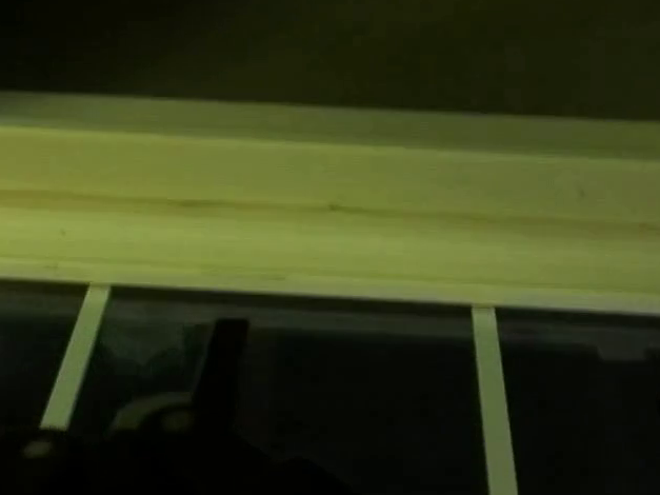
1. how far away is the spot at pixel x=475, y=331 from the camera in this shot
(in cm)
51.2
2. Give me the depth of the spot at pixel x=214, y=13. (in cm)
66.1
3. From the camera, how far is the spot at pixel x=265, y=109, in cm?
55.5
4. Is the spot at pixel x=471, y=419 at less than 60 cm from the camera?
yes
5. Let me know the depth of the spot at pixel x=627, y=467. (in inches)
17.4
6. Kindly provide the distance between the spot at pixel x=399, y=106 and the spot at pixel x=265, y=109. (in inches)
3.9
